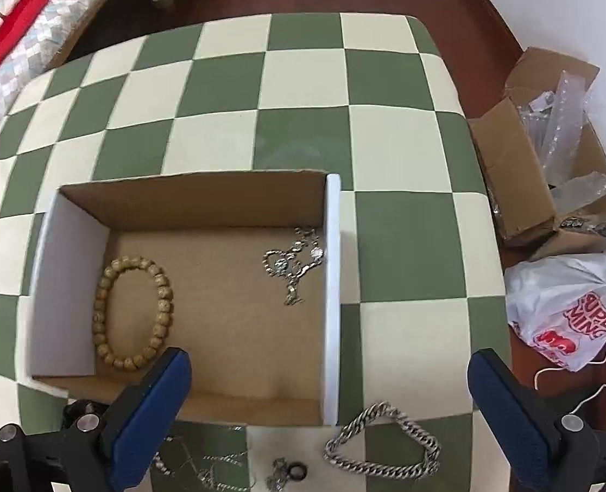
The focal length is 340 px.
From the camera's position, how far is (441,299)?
0.690 ft

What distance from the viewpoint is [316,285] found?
0.216m

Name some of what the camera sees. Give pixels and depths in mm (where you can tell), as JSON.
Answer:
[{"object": "cardboard carton", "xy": [532, 158], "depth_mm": 515}, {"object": "open cardboard box", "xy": [201, 207], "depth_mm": 203}, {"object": "thick silver chain bracelet", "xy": [383, 443]}, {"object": "thin necklace", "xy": [202, 475]}, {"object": "wooden bead bracelet", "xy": [133, 313]}, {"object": "pendant chain", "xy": [278, 478]}]

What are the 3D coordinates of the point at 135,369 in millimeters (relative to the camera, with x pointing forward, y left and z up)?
(202, 119, -84)

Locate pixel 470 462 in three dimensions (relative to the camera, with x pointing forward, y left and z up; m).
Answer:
(0.174, -0.113, -0.150)

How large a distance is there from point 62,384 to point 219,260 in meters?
0.135

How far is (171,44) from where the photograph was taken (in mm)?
303

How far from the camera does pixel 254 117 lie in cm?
26.1

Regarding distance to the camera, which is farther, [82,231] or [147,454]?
[82,231]

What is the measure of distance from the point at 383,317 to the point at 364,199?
84mm

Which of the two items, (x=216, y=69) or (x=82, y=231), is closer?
(x=82, y=231)

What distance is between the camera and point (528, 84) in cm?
55.4

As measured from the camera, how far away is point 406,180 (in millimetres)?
238

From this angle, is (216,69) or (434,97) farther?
(216,69)

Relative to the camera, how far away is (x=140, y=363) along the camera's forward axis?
0.202 metres

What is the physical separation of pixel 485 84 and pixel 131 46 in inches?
37.68

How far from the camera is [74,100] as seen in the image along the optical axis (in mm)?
291

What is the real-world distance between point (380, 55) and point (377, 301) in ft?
0.767
